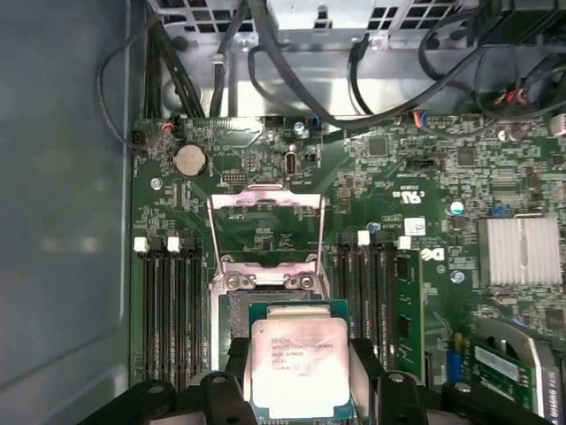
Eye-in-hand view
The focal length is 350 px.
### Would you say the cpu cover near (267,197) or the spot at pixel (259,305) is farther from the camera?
The cpu cover near (267,197).

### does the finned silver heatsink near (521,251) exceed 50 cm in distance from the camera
No.

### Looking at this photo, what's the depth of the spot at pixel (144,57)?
24.9 cm.

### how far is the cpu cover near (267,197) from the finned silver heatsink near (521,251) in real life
16.1 cm.

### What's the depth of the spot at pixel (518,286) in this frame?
22.2 cm.

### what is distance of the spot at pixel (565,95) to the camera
22.6 cm.

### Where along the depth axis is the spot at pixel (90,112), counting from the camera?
18.6 cm.

